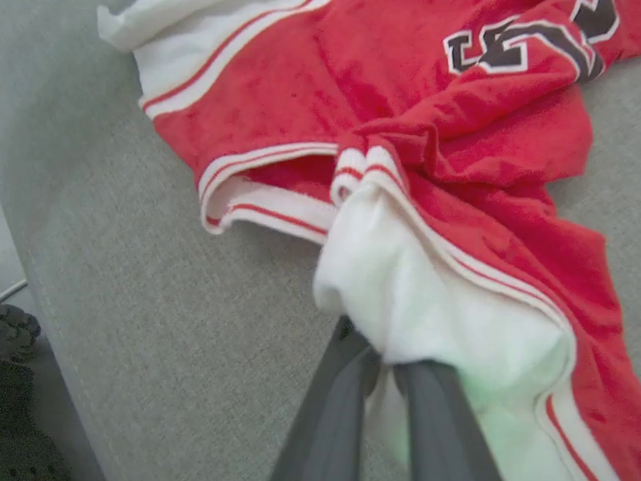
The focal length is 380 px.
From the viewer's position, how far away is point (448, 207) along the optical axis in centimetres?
15.2

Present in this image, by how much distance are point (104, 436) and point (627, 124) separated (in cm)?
29.9

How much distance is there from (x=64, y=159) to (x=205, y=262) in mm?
128

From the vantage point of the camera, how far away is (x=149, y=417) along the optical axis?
173 mm

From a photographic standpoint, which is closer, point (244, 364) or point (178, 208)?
point (244, 364)

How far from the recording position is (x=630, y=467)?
10.8cm

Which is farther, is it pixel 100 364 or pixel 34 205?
pixel 34 205

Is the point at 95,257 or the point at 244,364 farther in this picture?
the point at 95,257

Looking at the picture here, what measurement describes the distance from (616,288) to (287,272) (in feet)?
0.48

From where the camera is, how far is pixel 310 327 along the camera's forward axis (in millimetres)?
166

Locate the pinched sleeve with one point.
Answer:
(435, 306)

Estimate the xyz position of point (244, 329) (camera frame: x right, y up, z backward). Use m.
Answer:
(-0.034, -0.040, -0.177)

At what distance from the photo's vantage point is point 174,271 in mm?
203

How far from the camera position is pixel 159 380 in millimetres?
180

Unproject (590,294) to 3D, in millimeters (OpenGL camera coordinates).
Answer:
(113, -22, -140)

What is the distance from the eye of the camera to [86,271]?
222 mm

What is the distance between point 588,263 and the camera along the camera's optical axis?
14.0 cm

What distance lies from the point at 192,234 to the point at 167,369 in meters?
0.07
